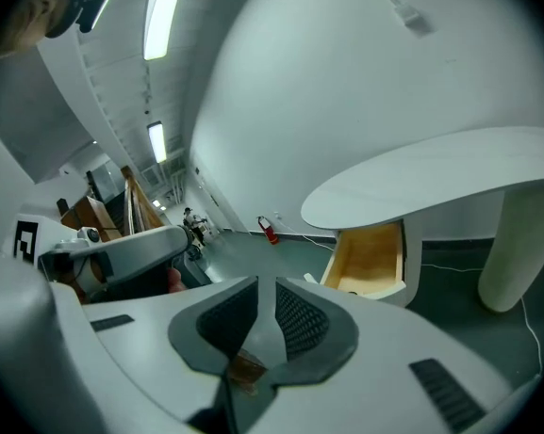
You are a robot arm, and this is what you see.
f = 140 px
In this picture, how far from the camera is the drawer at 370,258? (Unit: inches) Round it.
Estimated at 18 in.
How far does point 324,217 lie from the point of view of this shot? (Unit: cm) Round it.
That's 43 cm.
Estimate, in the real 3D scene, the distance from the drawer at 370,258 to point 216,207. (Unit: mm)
Best guess: 3695 mm.
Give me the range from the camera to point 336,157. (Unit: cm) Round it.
I'd estimate 83 cm.
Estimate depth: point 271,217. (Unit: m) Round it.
Its depth is about 1.97 m.
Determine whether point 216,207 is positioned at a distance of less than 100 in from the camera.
No.
